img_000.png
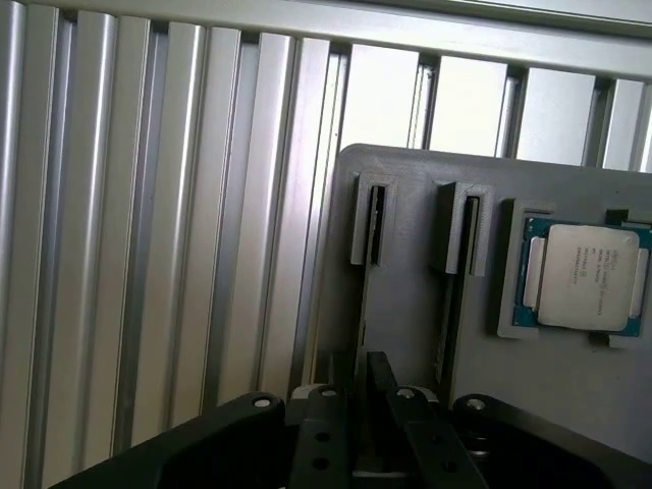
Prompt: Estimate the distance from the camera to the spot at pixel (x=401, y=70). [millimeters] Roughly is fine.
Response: 177 mm

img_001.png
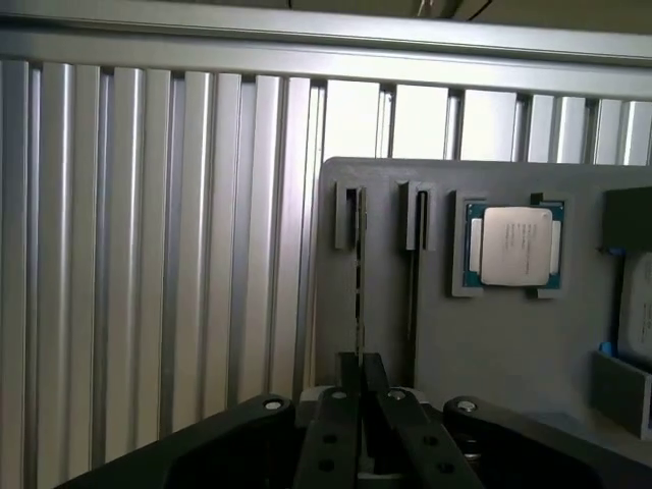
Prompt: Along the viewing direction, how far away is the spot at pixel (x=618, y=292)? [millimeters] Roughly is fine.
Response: 229 mm

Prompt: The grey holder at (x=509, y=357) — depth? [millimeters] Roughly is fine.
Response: 231 mm

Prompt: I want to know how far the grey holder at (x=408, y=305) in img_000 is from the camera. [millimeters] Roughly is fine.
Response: 176 mm

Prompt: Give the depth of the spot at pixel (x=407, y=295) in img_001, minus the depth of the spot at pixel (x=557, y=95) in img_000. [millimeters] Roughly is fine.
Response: 50 mm

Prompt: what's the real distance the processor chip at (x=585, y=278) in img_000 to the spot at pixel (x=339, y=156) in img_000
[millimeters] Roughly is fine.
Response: 113 mm

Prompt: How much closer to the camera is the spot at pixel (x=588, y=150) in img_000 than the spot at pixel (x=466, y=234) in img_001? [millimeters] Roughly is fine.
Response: 33 mm

